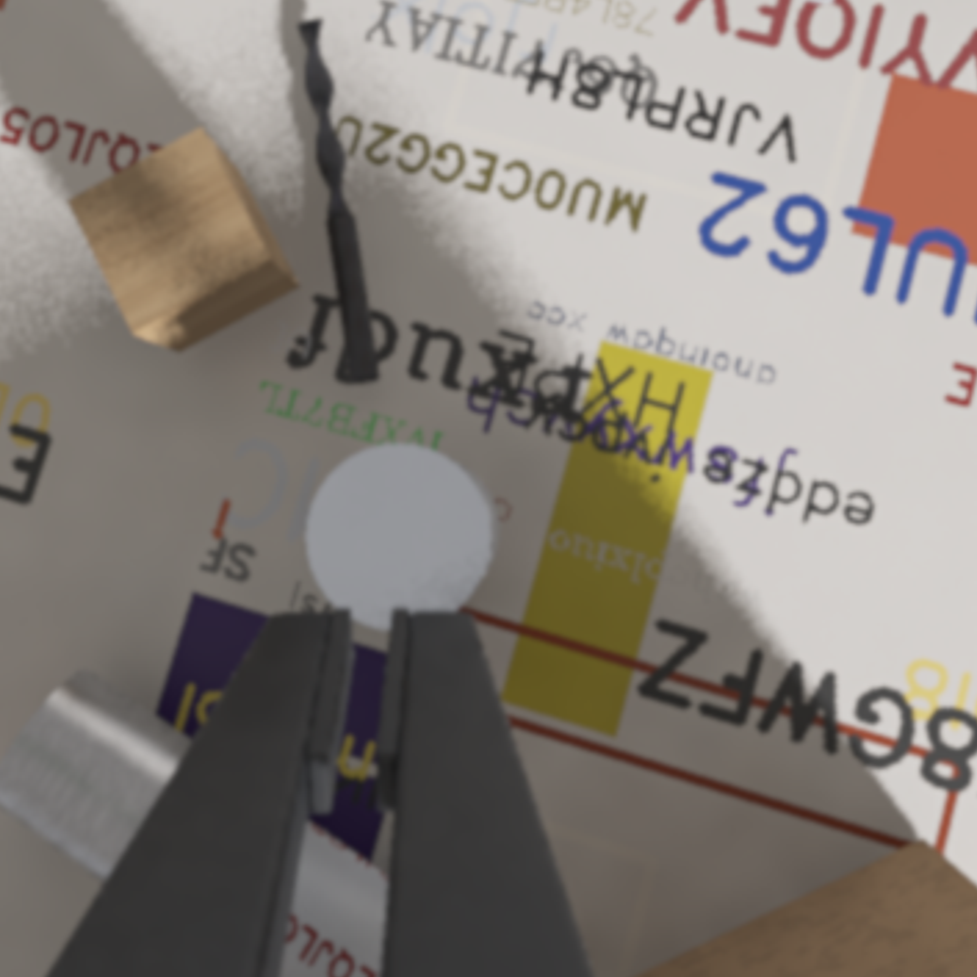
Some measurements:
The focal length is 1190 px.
How far should the fingers shift up or down, in the wrist frame, to be in line with the drill bit in inches?
=> up by 1.2
How far should the fingers shift up or down, in the wrist frame, to be in line with the battery in inches?
=> down by 1.4
How far should the fingers shift up or down, in the wrist frame, to be in line with the cylinder in inches?
=> up by 0.1
How far should the fingers shift up or down, in the wrist frame, to be in line with the cube at (x=184, y=244) in inches?
=> up by 1.2
How far should the fingers shift up or down, in the wrist frame, to be in line with pixel (x=934, y=117) in inches?
=> up by 1.7
